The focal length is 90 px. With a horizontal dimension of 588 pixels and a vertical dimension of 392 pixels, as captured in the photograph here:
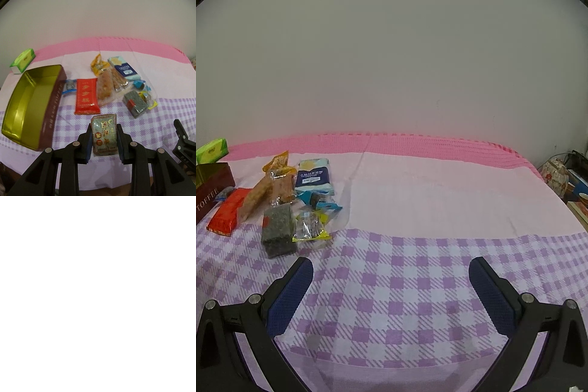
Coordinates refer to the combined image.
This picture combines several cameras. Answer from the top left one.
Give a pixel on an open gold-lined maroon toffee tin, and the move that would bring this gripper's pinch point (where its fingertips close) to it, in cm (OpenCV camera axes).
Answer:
(29, 102), offset (-23.4, -2.9, 11.2)

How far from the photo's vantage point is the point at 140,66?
0.304 metres

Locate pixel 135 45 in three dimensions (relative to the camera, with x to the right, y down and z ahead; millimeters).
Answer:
(185, -271, 392)

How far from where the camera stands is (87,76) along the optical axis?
28.2 centimetres

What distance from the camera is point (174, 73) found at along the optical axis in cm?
29.4

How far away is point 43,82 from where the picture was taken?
10.98 inches

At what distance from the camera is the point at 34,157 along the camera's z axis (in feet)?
0.517

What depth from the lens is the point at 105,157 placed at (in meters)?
0.162

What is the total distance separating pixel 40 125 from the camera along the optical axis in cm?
20.3

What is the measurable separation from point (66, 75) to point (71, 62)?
6.7 centimetres

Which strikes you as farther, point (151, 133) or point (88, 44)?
point (88, 44)

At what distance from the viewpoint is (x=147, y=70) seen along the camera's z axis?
295 mm

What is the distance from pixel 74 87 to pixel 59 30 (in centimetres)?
37.9

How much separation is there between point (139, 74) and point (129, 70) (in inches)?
1.68

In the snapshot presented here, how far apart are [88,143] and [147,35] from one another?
0.605 m

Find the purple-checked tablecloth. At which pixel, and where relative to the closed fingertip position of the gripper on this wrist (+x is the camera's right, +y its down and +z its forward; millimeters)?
[156, 129], offset (136, 37, 58)

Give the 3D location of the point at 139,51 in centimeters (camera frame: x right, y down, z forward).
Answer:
(19.0, -22.1, 36.4)

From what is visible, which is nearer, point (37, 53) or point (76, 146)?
point (76, 146)

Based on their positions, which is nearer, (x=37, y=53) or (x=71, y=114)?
(x=71, y=114)
